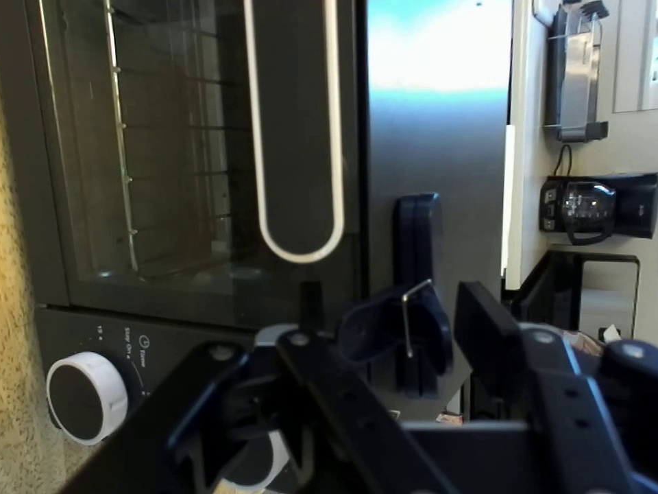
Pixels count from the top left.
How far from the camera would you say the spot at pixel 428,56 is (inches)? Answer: about 8.3in
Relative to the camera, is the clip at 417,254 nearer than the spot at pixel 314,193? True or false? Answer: false
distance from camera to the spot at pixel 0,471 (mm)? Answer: about 268mm
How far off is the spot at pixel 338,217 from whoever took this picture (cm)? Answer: about 14.2cm
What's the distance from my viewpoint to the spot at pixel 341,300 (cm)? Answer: about 18.6cm
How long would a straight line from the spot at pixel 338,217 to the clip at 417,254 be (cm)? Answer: about 5.9cm
